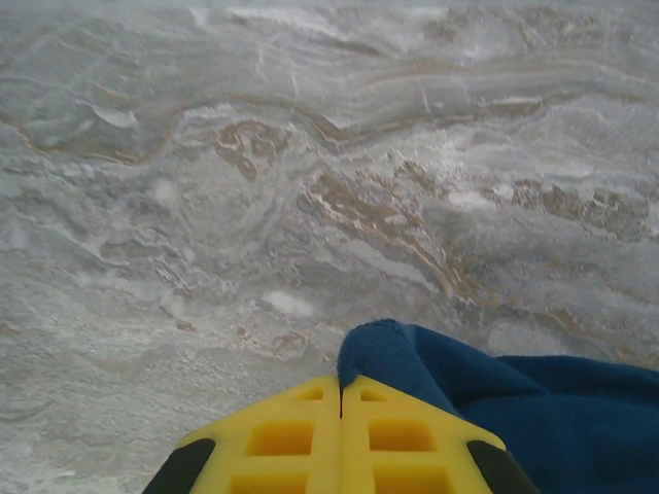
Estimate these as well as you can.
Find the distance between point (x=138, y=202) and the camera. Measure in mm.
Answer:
Approximately 263 mm.
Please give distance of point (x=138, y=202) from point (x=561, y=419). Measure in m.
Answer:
Roughly 0.285 m.
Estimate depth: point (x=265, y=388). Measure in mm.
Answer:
Around 237 mm.
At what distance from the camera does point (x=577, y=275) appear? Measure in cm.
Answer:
Point (x=577, y=275) sits about 29.7 cm away.
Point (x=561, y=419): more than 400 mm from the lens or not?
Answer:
No
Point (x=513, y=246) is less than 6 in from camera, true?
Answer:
No
